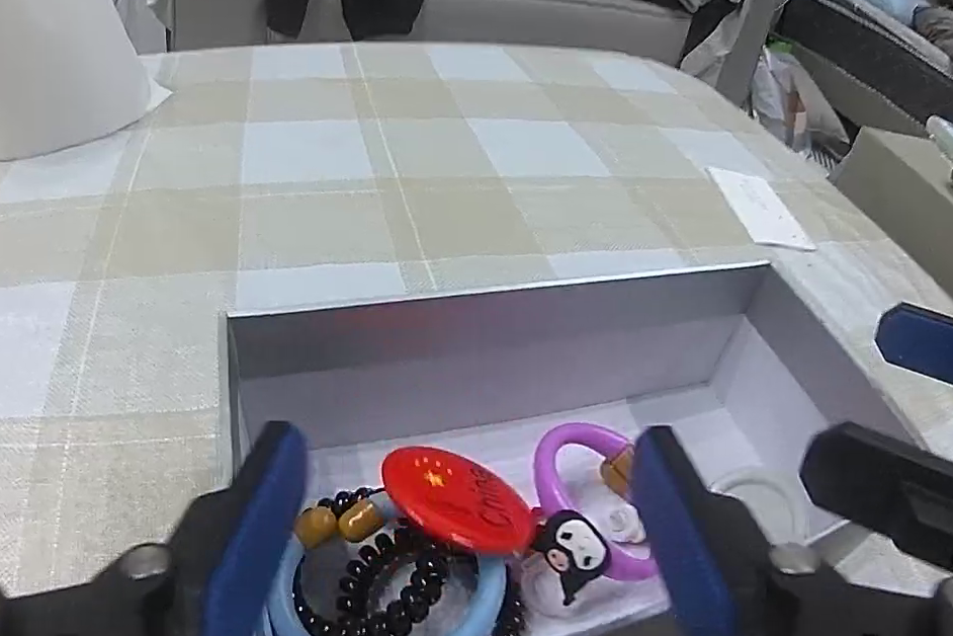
(1) If this were one lens of a stereo pair, which would show the smaller disparity between left and right images: the red badge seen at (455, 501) or the paper slip?
Solution: the paper slip
(2) Making a collage where they overlap and the real depth order is kept, which of the paper slip or the red badge goes behind?
Solution: the paper slip
(3) Would a leftward swipe starting at the red badge, as seen by the camera, head toward the white paper roll?
Solution: yes
(4) Measuring horizontal pixel position from the image's left edge, is the white paper roll farther from that edge than the red badge?
Solution: no
(5) If the image were rotated 180 degrees, which side would the paper slip be on, right or left?
Solution: left
(6) Is more or less of the paper slip found on the photo's right half than on its left half?
Solution: more
